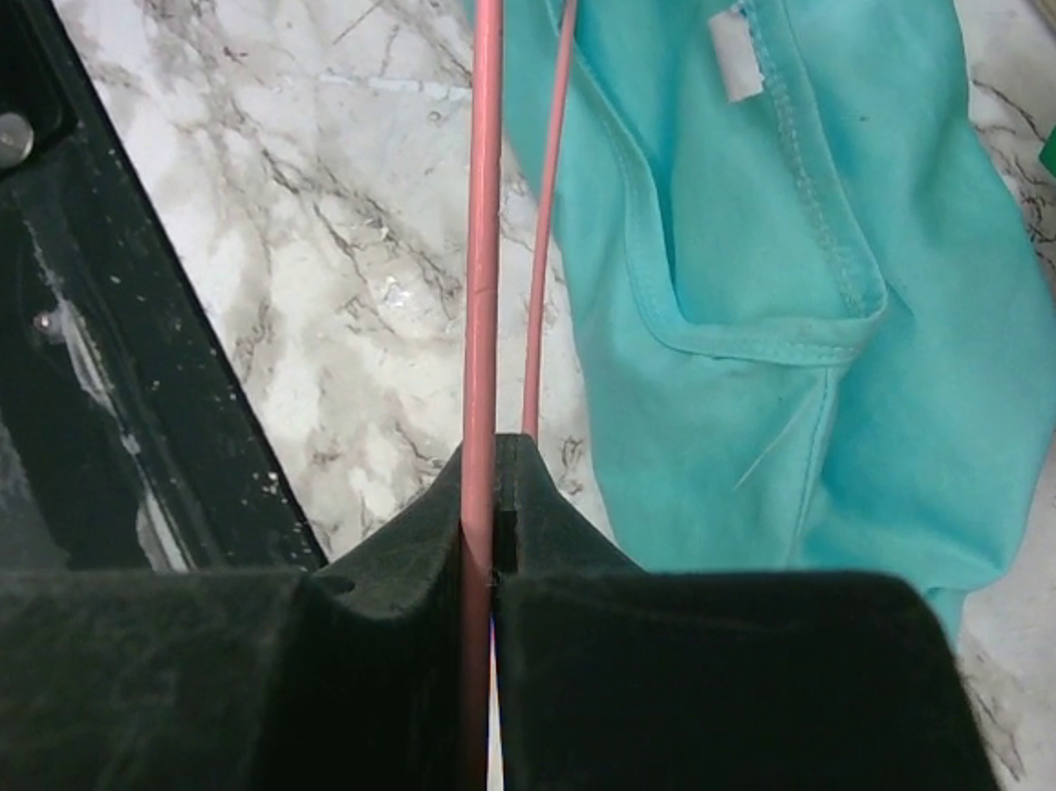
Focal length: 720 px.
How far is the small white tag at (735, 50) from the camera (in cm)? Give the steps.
True size ≈ 2.6 cm
Opposite edges: (725, 11), (748, 98)
Apparent size = √((748 − 725)² + (98 − 11)²) = 90 px
Depth = focal length × true size / apparent size = 720 × 2.6 / 90 = 20.8 cm
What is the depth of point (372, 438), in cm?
32.9
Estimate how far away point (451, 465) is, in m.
0.12
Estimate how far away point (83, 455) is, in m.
0.36
